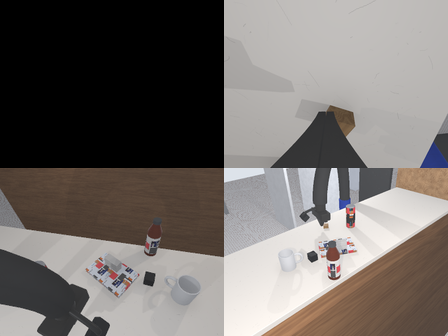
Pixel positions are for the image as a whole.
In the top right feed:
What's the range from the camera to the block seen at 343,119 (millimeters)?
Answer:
about 126 mm
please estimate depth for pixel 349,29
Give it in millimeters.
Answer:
about 88 mm
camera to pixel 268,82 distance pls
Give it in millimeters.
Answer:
about 115 mm
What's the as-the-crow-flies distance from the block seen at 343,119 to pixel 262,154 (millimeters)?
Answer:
about 162 mm
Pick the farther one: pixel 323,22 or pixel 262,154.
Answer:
pixel 262,154
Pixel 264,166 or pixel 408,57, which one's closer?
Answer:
pixel 408,57
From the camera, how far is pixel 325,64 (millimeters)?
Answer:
about 104 mm
